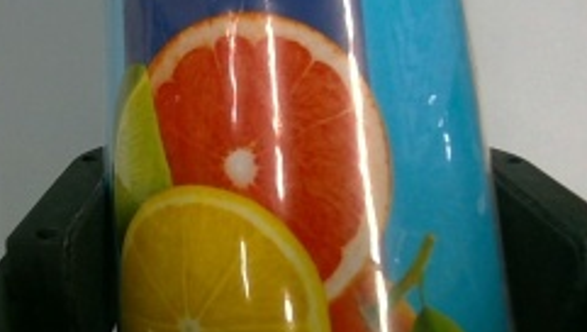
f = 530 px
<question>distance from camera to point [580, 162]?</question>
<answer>0.312 m</answer>
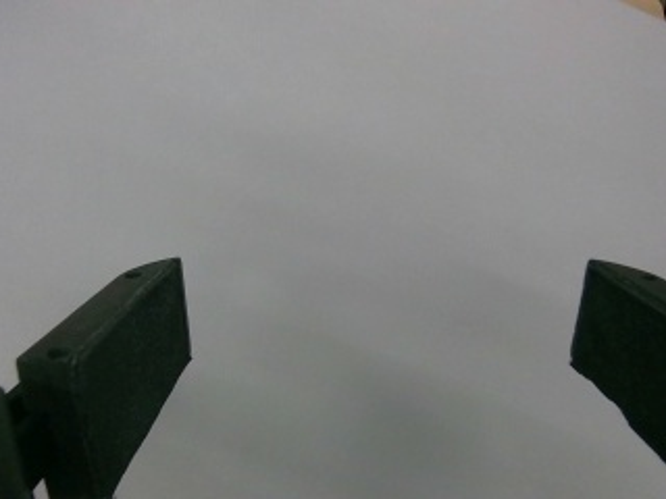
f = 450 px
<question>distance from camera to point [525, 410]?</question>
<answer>0.136 m</answer>
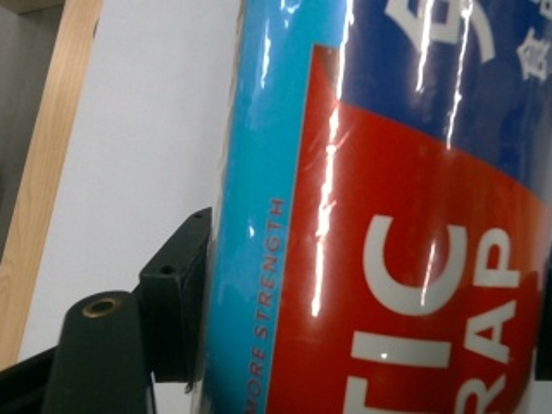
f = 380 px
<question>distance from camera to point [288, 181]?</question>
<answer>0.061 m</answer>
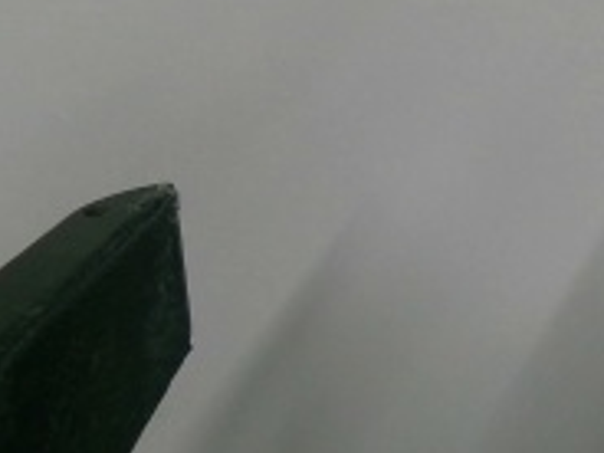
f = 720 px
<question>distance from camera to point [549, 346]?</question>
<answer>0.117 m</answer>
